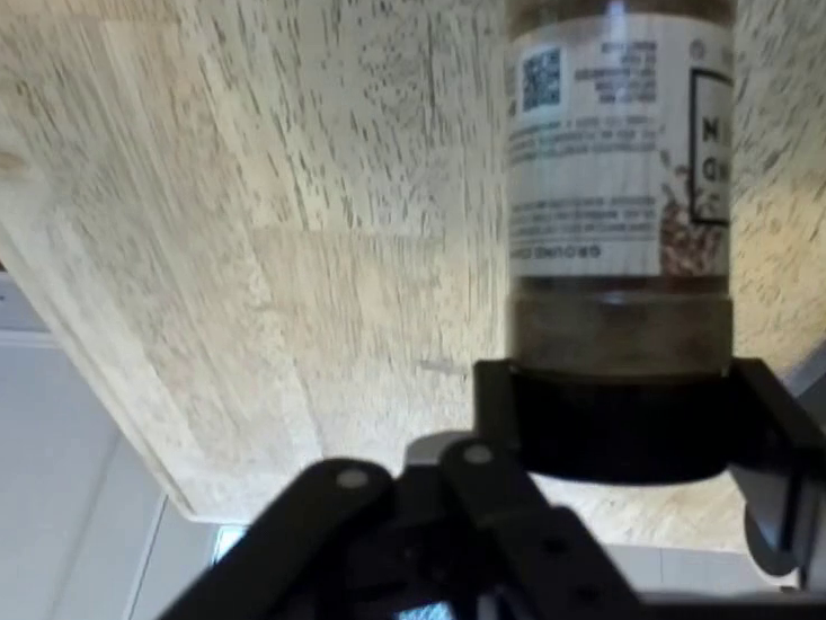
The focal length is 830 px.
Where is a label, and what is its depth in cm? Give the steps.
Pixel: (620, 79)
Endpoints: (620, 15), (620, 275)
Size in the image = 275 - 15 = 260 px
Physical size ~ 4.5 cm
Depth = focal length * physical size / size in the image = 830 * 4.5 / 260 = 14.4 cm
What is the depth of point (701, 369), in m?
0.150
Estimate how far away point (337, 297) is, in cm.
32.8
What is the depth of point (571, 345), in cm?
15.0
